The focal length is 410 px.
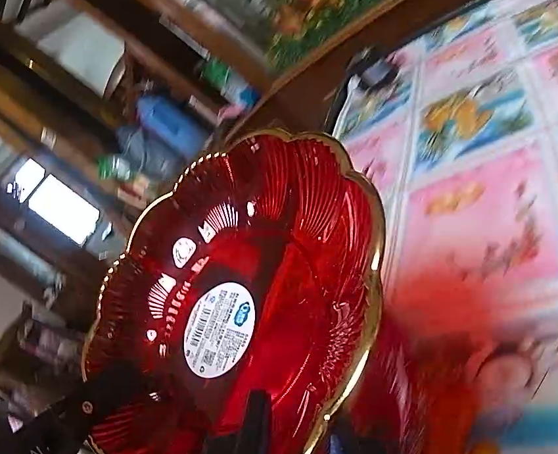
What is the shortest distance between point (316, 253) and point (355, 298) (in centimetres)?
3.3

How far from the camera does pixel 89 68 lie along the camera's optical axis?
13.303 ft

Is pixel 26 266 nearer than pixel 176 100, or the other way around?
pixel 176 100

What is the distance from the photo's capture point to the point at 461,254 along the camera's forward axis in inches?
9.93

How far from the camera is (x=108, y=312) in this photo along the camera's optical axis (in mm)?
199

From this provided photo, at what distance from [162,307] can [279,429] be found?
103 mm

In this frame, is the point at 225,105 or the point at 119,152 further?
the point at 119,152

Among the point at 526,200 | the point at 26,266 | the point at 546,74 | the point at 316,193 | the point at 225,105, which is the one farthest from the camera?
the point at 26,266

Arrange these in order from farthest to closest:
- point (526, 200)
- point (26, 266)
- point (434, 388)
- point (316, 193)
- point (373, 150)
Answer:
point (26, 266)
point (373, 150)
point (526, 200)
point (434, 388)
point (316, 193)

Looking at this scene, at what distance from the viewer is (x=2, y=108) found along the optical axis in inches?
73.09

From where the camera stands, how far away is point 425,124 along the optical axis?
15.97 inches

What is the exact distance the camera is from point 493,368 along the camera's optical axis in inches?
7.06

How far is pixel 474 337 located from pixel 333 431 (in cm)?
14.8

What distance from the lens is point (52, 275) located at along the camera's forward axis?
156.35 inches

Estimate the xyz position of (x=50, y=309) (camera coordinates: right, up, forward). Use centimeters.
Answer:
(-260.8, -83.3, 401.7)

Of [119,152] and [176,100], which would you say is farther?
[119,152]

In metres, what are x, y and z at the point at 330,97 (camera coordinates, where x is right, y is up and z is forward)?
(0.186, 0.493, 1.464)

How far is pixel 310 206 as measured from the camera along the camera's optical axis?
15.9cm

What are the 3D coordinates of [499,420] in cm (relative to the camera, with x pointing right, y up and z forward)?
(10.7, -8.9, 15.7)

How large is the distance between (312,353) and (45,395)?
4.002 ft

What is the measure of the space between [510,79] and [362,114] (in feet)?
0.806

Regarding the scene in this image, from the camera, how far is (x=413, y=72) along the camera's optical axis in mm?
530

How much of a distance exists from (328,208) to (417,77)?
0.447 metres
